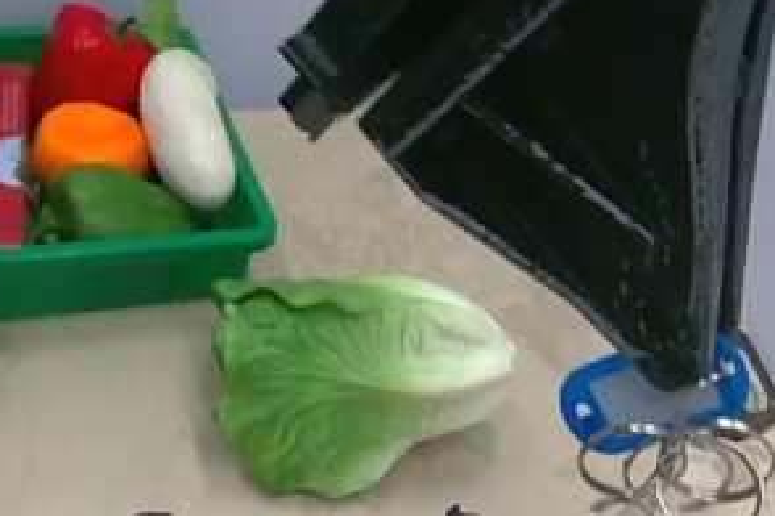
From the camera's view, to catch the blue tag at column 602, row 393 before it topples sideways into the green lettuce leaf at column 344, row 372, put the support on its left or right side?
Left.
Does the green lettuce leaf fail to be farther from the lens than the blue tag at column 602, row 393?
No.
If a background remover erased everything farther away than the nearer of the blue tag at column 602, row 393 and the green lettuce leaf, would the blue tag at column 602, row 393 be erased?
No.
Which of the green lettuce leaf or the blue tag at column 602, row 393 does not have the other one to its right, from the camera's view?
The blue tag.
